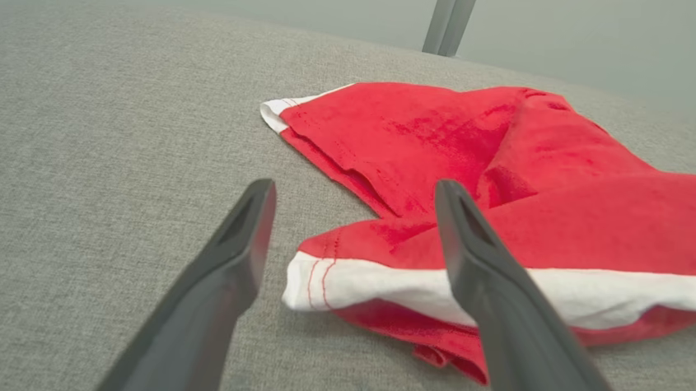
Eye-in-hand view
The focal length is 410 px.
Of the spot at (305,81) and the spot at (64,165), the one nearer the lens is the spot at (64,165).
In this image, the depth of the spot at (679,309) is roughly 15.6 centimeters.
In this image, the depth of the spot at (315,171) is roughly 23.0 centimeters.
The estimated depth of the spot at (295,303) from the camera is 14.8 centimeters.
The spot at (333,295) appears at a camera distance of 14.7 centimeters.
